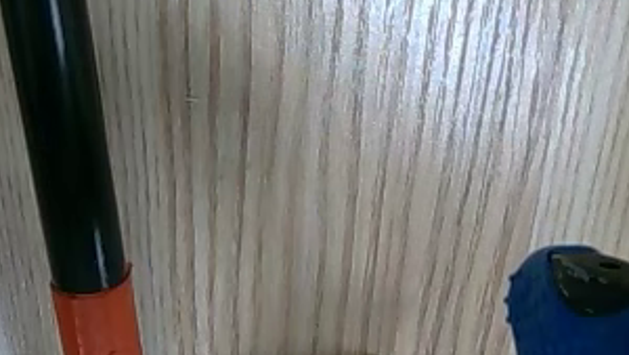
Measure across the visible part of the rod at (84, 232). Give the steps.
Physical size ≈ 1.1 cm
Edge pixels: (45, 239), (119, 226)
Size in pixels = √((119 − 45)² + (239 − 226)²) = 75 px
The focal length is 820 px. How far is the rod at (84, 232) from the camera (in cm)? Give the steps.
Distance from the camera = focal length × physical size / size in pixels = 820 × 1.1 / 75 = 12.0 cm
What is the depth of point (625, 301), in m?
0.09
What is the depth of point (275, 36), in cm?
14.3
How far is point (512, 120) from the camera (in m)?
0.17
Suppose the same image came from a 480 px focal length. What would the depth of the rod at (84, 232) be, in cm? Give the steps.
Distance from the camera = focal length × physical size / size in pixels = 480 × 1.1 / 75 = 7.0 cm
